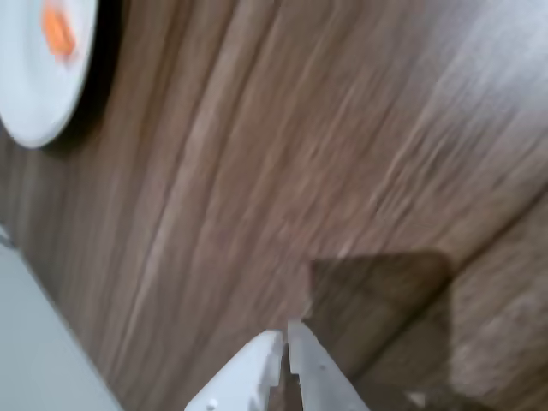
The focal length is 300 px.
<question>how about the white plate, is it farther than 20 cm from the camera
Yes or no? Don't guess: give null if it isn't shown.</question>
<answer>yes</answer>
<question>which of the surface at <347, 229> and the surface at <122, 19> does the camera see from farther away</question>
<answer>the surface at <122, 19></answer>
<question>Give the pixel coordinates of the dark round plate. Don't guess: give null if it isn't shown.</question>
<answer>null</answer>
